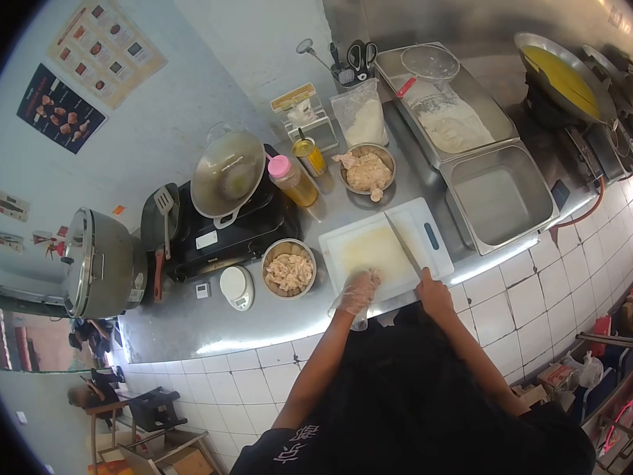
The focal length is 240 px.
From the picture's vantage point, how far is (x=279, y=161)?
23.32 inches

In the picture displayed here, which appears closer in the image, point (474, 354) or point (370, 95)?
point (474, 354)

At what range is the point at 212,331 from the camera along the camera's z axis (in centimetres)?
79.8

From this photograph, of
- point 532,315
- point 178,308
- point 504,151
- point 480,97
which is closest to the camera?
point 504,151

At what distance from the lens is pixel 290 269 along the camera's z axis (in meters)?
0.717

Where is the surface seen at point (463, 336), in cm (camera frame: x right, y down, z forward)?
(30.3, 21.0, 40.8)

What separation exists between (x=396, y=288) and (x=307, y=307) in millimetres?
274

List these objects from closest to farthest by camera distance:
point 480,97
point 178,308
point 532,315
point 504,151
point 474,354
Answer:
point 474,354 → point 504,151 → point 480,97 → point 178,308 → point 532,315

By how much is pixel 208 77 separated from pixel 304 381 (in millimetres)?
943

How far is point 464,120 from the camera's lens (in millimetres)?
648

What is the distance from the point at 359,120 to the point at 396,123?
282 millimetres

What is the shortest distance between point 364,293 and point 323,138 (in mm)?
701

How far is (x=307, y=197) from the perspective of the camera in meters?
0.750

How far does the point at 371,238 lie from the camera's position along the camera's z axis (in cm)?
68.5

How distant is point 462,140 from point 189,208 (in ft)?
3.243

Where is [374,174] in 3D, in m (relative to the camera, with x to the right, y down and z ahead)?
(0.174, -0.194, 0.711)

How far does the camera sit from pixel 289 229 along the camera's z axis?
2.443 ft

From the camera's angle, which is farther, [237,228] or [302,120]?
[237,228]

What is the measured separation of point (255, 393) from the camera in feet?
5.092

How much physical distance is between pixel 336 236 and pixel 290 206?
174 mm

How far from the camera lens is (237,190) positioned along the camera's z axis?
71.0cm

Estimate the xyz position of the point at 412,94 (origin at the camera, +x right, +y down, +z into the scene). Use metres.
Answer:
(0.360, -0.554, 0.764)

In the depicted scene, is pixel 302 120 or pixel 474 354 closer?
pixel 474 354
